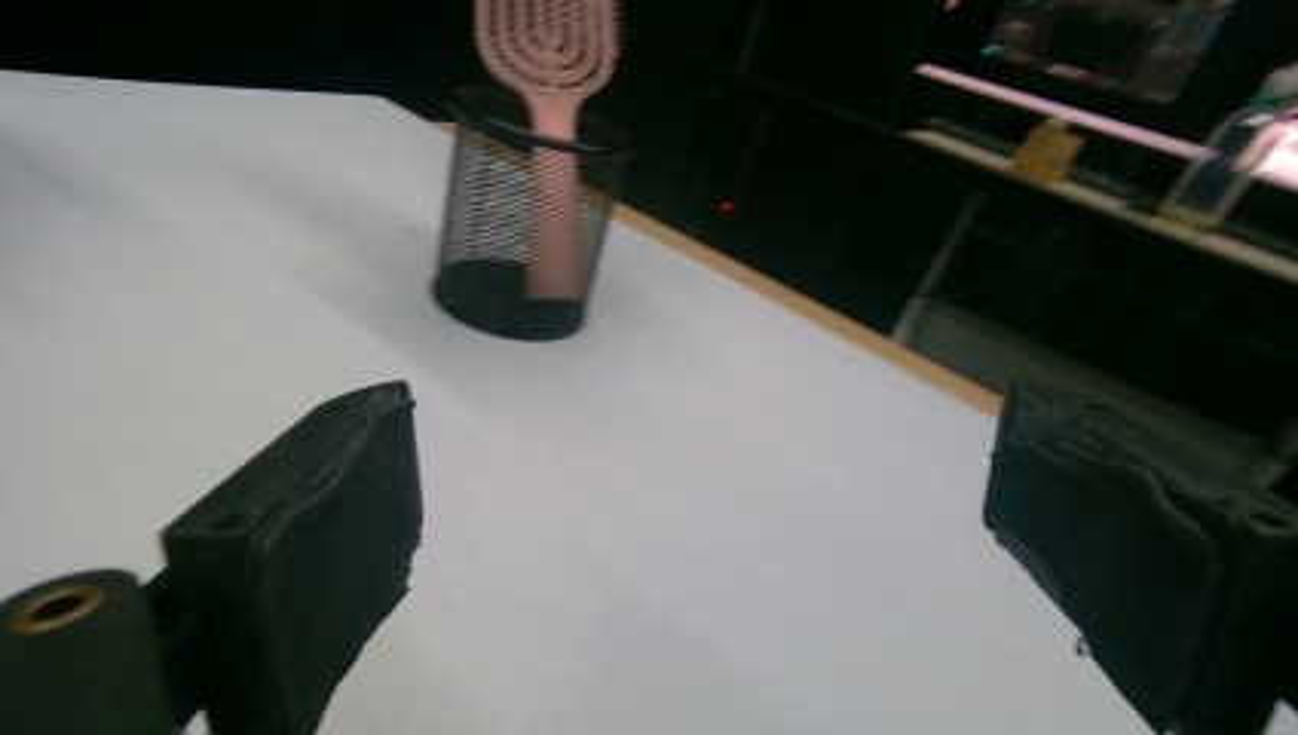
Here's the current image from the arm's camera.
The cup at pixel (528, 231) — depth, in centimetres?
about 30.2cm
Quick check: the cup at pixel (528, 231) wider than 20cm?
no
